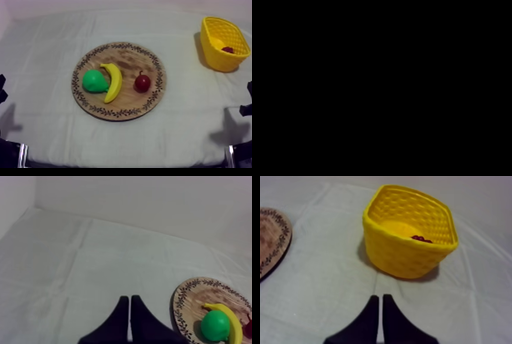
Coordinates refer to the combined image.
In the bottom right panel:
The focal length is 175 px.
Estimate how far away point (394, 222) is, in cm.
46.4
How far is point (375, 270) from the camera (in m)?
0.343
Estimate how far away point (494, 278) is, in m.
0.419
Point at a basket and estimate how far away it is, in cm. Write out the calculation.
Pixel: (411, 252)
Edges: (364, 210), (447, 255)
Size in the image = √((447 − 364)² + (255 − 210)²) = 94 px
Real size ≈ 16.2 cm
Depth = focal length × real size / size in the image = 175 × 16.2 / 94 = 30.2 cm
